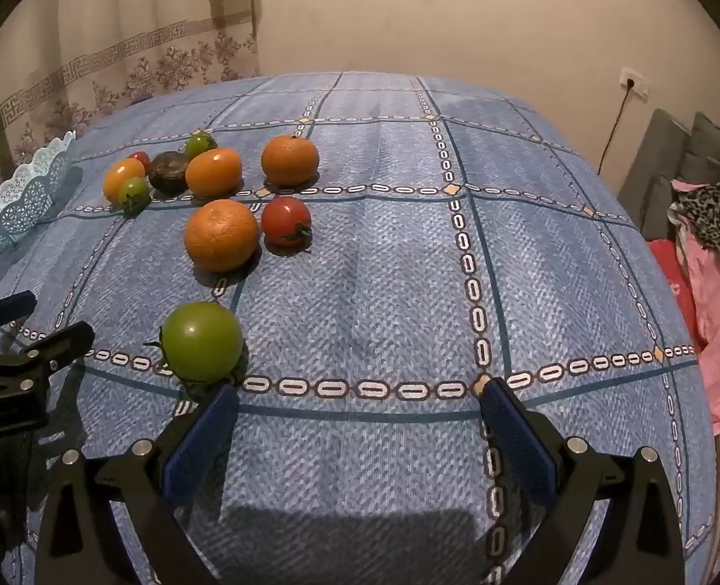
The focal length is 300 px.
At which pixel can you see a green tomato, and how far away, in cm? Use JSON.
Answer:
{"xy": [200, 342], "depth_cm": 9.3}

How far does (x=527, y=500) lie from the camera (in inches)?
3.19

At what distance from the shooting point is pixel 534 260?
0.481 feet

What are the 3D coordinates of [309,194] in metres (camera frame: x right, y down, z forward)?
(-0.033, -0.065, 0.188)

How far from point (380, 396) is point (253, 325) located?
0.211 ft

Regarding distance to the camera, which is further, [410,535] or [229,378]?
[229,378]

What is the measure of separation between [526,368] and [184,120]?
43.3cm

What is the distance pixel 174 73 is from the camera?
0.523 m

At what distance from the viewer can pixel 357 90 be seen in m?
0.337

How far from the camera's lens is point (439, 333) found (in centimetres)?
12.6

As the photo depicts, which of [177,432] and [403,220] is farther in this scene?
[403,220]

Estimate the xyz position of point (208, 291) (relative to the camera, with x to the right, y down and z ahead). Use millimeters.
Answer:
(-78, -1, 140)

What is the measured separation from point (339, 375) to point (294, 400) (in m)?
0.020

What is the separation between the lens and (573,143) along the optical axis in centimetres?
91.4

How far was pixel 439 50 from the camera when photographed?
0.776m

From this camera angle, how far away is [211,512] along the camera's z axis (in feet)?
0.254

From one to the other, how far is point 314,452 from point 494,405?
67 millimetres

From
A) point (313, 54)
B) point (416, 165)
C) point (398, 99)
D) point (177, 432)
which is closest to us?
point (177, 432)
